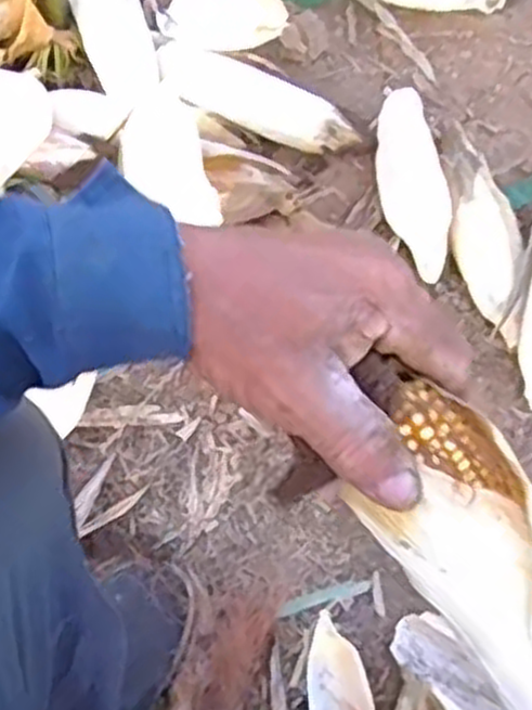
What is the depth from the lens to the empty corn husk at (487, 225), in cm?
86.9
